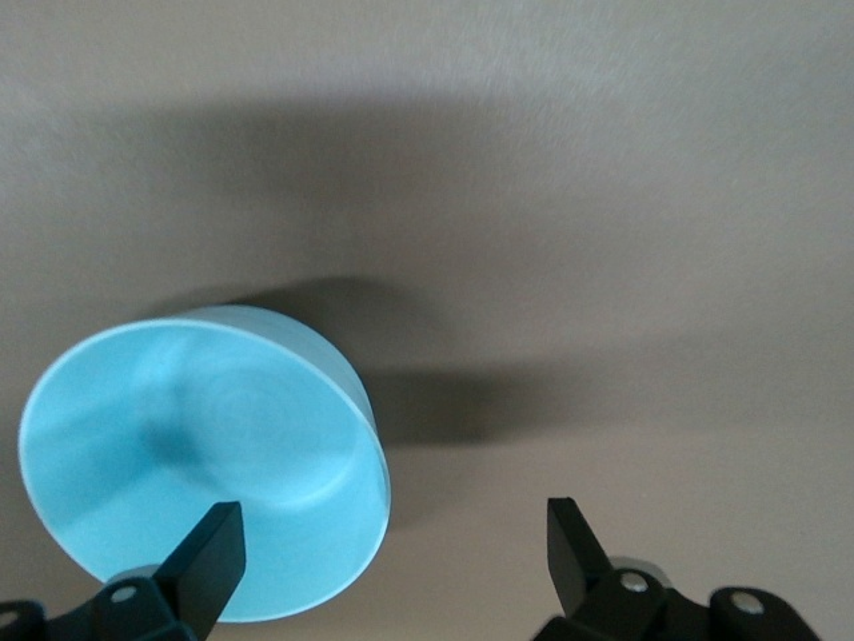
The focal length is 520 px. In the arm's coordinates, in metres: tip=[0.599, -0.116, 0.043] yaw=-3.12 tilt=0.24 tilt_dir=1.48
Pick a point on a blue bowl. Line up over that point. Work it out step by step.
Blue bowl: pixel (162, 419)
Where the gripper would land: (405, 427)
Gap right in the picture ~ -0.099 m
Gap up in the picture ~ 0.004 m
Picture right, in the arm's axes = (cos(yaw), sin(yaw)) = (cos(-3.12), sin(-3.12)) = (-1.000, -0.022)
Picture up, in the arm's axes = (-sin(yaw), cos(yaw)) = (0.022, -1.000)
Move = gap right * picture right + gap up * picture up = -0.099 * (-1.000, -0.022) + 0.004 * (0.022, -1.000) = (0.099, -0.002) m
Goal = tip + move = (0.599, -0.116) + (0.099, -0.002) = (0.698, -0.118) m
Length of the move = sqrt(0.099**2 + (-0.002)**2) = 0.099 m
Lined up already (within 0.02 m)? 0.099 >= 0.02, so no
